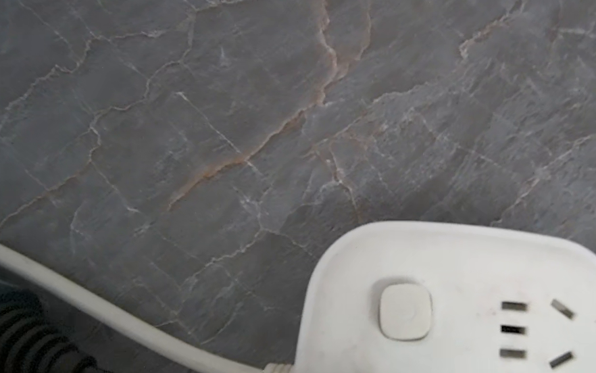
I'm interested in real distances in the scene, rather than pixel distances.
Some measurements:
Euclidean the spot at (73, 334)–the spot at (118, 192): 5 centimeters
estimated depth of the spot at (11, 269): 18 centimeters
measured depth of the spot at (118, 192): 18 centimeters
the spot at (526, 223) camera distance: 15 centimeters
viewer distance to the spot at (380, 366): 12 centimeters
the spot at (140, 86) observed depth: 20 centimeters
